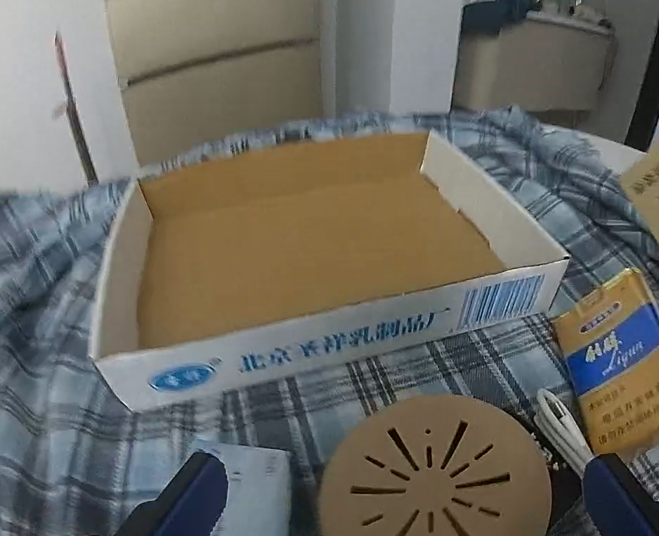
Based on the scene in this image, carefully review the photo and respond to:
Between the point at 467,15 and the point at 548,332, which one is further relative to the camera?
the point at 467,15

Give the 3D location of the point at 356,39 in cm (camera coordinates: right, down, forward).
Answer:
(6.2, -82.1, 139.2)

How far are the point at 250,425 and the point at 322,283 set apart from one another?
99mm

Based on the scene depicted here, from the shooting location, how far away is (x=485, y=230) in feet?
0.922

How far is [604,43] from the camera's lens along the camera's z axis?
1344 mm

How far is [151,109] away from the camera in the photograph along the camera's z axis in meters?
0.977

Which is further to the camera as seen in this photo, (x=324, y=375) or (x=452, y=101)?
(x=452, y=101)

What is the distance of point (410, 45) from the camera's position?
1.202 m

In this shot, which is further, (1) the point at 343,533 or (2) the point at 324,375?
(2) the point at 324,375

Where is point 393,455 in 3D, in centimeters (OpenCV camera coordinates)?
(2.1, 6.6, 14.1)

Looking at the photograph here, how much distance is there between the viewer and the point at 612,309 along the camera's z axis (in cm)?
17.6

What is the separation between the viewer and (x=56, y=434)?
0.179 meters

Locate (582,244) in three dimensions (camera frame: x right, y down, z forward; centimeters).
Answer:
(18.2, -2.2, 27.7)

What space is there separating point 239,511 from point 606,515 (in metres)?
0.116

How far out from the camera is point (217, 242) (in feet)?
0.967

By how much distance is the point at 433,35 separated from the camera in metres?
1.200

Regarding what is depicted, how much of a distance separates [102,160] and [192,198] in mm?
1396

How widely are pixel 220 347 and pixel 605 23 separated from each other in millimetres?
1981

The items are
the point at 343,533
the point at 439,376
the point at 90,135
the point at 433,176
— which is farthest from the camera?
the point at 90,135

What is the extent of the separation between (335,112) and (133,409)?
1.708 m

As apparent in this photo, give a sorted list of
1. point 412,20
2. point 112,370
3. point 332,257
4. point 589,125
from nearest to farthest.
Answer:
point 112,370, point 332,257, point 412,20, point 589,125

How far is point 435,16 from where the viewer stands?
3.796ft

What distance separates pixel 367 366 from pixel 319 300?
0.053 meters
